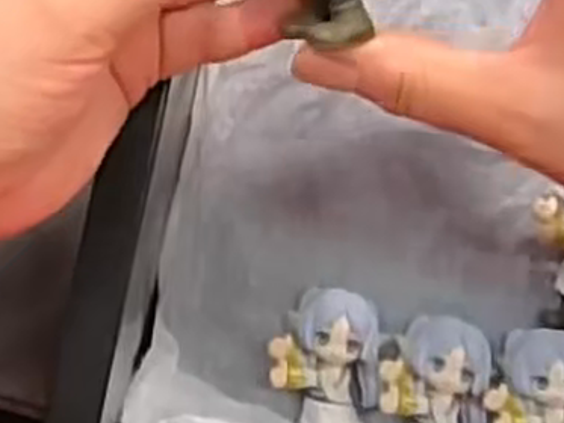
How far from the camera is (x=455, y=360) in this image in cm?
38.7

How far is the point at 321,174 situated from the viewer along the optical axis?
408 millimetres

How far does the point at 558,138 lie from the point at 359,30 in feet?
0.177

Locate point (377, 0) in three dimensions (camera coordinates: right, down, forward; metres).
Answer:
(0.036, -0.080, 0.414)

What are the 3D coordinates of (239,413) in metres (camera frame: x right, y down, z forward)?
(-0.015, 0.070, 0.386)

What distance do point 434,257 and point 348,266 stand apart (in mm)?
32

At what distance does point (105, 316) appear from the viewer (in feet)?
1.059

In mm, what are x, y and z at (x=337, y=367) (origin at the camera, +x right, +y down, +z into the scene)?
(19, 54, 389)

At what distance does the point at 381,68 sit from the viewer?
0.894ft

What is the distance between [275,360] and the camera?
38.8 centimetres

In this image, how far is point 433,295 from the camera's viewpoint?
16.22 inches

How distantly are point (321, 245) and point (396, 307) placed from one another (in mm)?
36

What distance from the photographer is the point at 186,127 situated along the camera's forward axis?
1.280ft

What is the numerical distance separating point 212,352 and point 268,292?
31 millimetres

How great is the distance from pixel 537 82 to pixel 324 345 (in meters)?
0.150

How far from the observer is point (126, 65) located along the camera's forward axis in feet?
0.935

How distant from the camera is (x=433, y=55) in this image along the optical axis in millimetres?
270

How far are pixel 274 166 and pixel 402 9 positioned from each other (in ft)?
0.253
